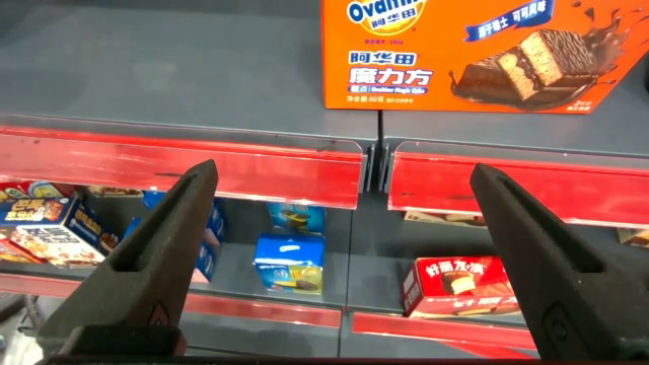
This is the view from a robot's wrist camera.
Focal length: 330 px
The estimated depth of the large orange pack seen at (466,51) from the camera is 18.1 centimeters.
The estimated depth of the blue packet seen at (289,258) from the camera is 45.8 centimeters.
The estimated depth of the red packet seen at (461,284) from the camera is 45.1 centimeters.
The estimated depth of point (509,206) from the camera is 10.0 centimeters.
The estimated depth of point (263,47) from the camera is 25.8 centimeters.
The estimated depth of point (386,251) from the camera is 59.5 centimeters.
